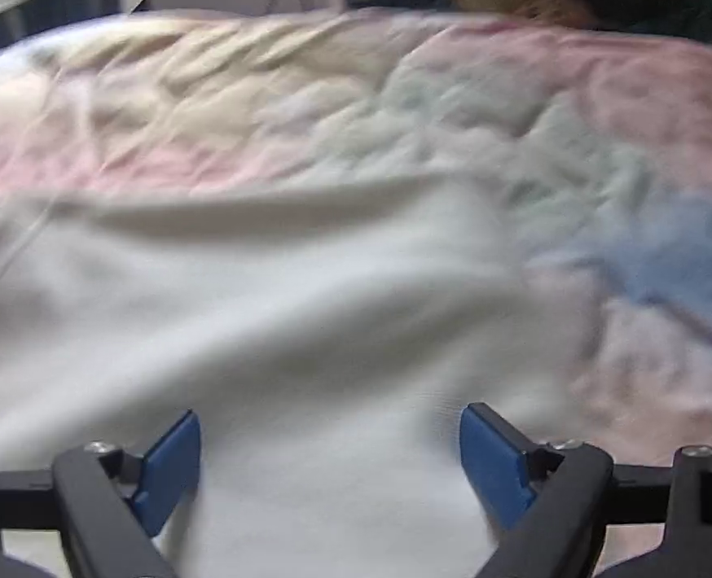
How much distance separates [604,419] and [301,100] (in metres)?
0.332

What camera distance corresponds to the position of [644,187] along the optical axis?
1.090ft

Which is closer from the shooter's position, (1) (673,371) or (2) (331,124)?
(1) (673,371)

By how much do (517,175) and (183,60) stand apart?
13.39 inches

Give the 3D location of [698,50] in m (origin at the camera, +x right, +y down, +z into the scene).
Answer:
(0.323, -0.223, 0.472)

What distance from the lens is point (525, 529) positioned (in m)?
0.072

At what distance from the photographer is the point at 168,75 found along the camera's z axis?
51.0cm

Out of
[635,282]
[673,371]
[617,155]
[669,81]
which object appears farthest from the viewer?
[669,81]

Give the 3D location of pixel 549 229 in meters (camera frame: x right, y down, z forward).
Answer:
(0.102, -0.031, 0.308)

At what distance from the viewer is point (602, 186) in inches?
13.19

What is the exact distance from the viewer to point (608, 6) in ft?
3.681

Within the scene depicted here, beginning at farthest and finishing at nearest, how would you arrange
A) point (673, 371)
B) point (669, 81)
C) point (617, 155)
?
point (669, 81)
point (617, 155)
point (673, 371)

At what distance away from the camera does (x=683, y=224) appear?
0.989 ft

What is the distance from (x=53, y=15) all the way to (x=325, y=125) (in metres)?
1.683

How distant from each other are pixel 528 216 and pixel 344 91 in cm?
20.5

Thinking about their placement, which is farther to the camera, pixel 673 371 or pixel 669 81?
pixel 669 81

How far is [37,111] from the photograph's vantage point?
1.594ft

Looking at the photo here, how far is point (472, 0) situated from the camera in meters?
1.270

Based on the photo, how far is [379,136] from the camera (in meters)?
0.395

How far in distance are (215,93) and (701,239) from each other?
0.384 m

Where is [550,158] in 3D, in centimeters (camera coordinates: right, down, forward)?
(12.3, -8.2, 36.3)

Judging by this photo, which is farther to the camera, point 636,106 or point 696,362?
point 636,106

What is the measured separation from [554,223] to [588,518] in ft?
0.841
